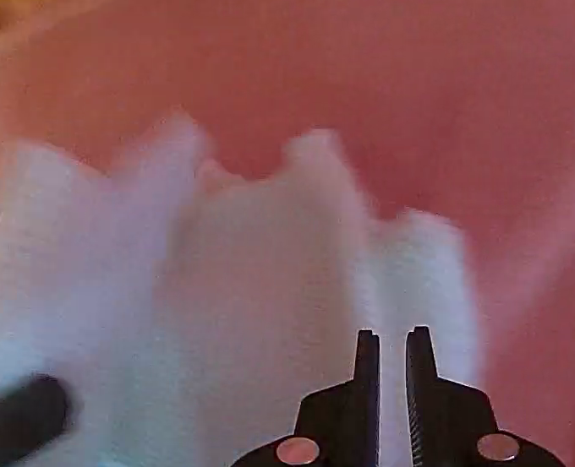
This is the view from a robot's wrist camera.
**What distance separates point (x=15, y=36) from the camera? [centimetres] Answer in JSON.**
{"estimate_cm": 47.6}

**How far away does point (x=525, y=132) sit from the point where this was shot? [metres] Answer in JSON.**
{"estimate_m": 0.203}

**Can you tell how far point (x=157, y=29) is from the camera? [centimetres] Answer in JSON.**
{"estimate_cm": 36.4}

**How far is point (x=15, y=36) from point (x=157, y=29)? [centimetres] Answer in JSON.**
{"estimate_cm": 23.4}

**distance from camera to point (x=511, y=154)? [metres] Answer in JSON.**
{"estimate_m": 0.202}

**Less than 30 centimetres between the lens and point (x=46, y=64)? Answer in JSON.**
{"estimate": false}

